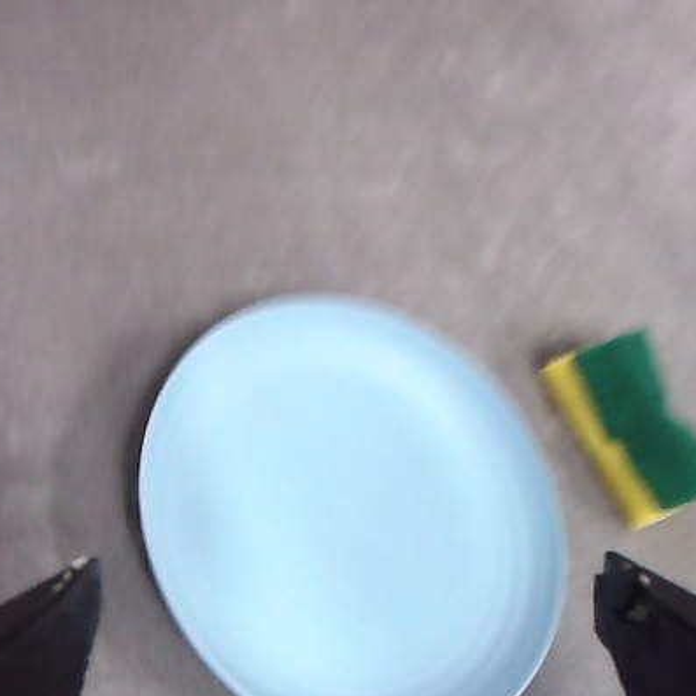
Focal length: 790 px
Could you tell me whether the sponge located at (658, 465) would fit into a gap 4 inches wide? Yes
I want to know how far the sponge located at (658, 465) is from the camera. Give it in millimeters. The sponge located at (658, 465) sits about 433 millimeters away.
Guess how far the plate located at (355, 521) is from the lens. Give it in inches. Close to 14 inches.
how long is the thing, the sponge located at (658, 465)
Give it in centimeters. I'd put the sponge located at (658, 465) at 10 centimeters.
